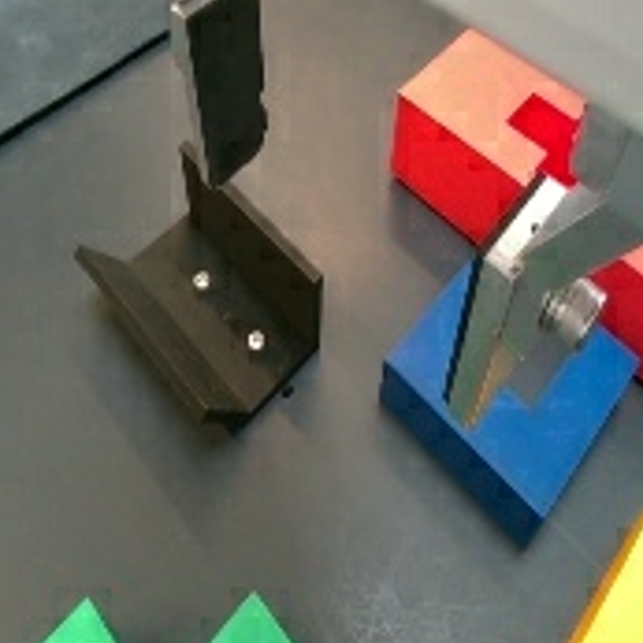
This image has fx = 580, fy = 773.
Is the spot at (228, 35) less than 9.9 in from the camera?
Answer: yes
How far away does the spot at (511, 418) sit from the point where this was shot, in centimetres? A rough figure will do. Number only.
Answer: 30
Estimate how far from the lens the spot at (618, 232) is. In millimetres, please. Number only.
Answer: 95
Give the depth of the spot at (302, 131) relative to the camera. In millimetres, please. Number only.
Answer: 451
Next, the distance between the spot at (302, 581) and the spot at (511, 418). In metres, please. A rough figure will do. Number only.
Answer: 0.12
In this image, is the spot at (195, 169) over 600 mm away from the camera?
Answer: no
